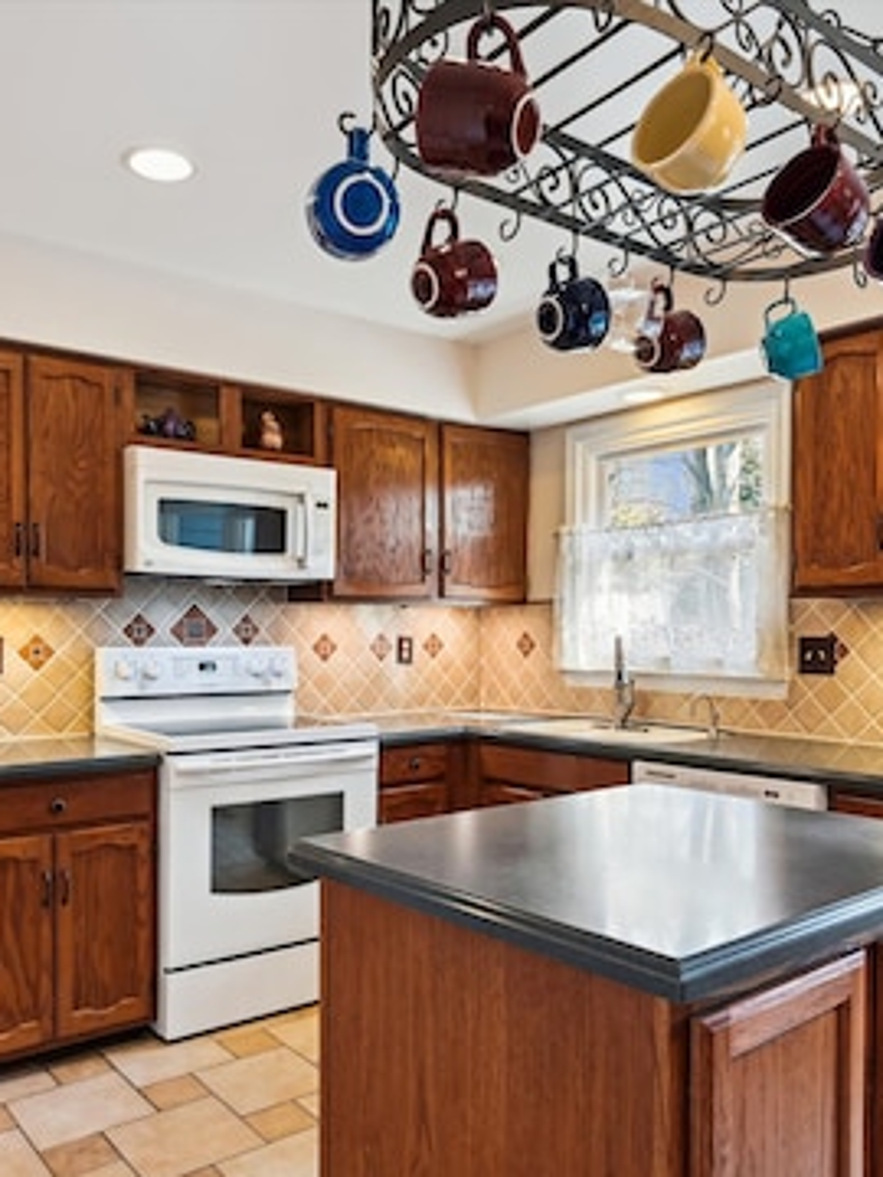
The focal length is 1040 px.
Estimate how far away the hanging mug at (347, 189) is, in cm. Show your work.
Edge pixels: (349, 118), (349, 262)
Real span ~ 19.8 cm
Apparent span = 262 - 118 = 144 px
Depth = focal length * real span / apparent span = 1040 * 19.8 / 144 = 143.0 cm
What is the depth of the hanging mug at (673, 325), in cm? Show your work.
Edge pixels: (668, 282), (668, 374)
Real span ~ 15.3 cm
Apparent span = 374 - 282 = 92 px
Depth = focal length * real span / apparent span = 1040 * 15.3 / 92 = 173.0 cm
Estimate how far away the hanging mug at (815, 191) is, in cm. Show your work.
Edge pixels: (841, 143), (765, 225)
Real span ~ 13.6 cm
Apparent span = sqrt((841 - 765)**2 + (225 - 143)**2) = 112 px
Depth = focal length * real span / apparent span = 1040 * 13.6 / 112 = 126.3 cm
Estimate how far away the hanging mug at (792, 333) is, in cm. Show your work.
Edge pixels: (790, 294), (791, 383)
Real span ~ 14.8 cm
Apparent span = sqrt((791 - 790)**2 + (383 - 294)**2) = 89 px
Depth = focal length * real span / apparent span = 1040 * 14.8 / 89 = 172.9 cm
